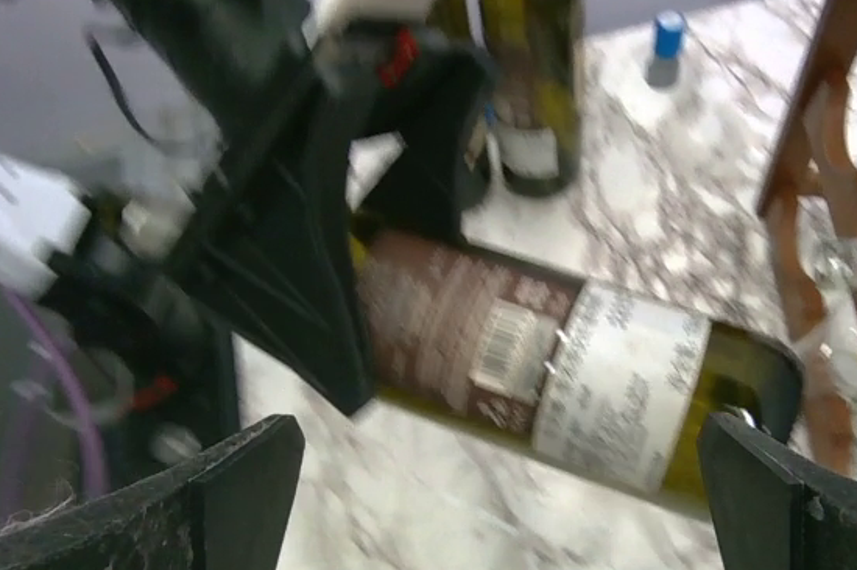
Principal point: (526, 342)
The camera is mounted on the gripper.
Locate the bottle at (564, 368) in 3D relative to the camera. Output x, y, z in cm, where the axes are x right, y up, z backward.
=> (1.3, -0.9, -22.6)
Give me the position of the dark brown label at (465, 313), taking the gripper's closed fingertip point as the reference, in cm along the camera axes (x right, y up, z backward).
=> (-1.6, 2.9, -8.5)
